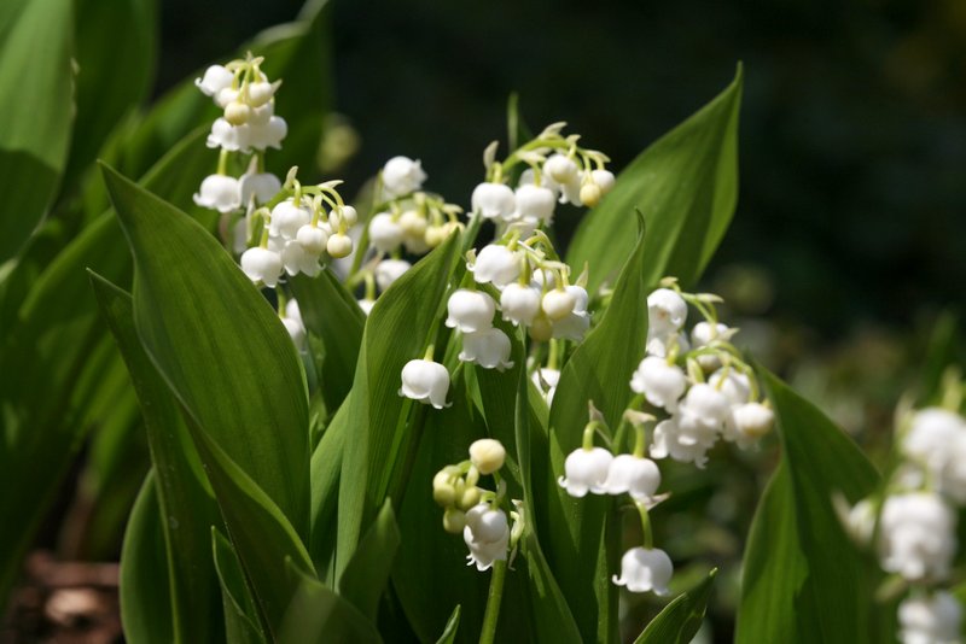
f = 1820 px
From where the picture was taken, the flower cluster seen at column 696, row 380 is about 25.2 cm away.
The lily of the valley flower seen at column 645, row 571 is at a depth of 25.3 cm.
